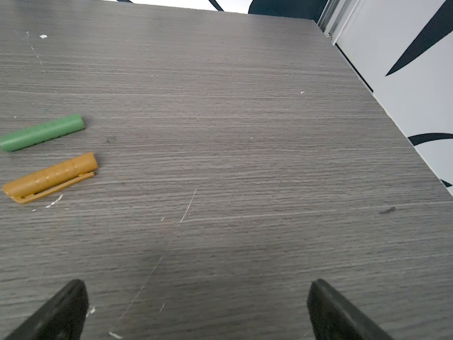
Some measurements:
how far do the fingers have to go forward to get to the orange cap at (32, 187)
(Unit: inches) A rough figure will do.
3 inches.
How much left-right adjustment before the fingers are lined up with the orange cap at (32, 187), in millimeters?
About 110 millimeters left, I think.
